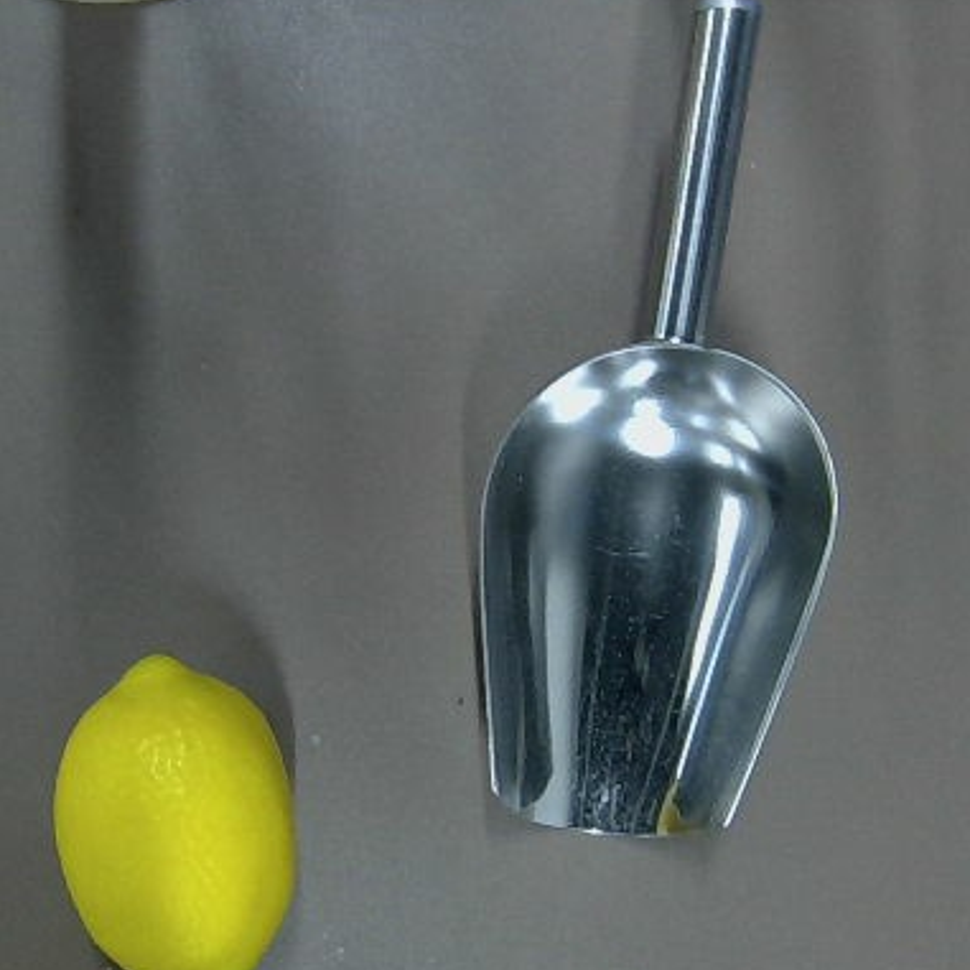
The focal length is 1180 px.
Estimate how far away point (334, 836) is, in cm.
35.8
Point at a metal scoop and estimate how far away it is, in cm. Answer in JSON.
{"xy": [660, 507], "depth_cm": 33.0}
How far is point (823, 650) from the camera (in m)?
0.36
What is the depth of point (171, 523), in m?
0.36
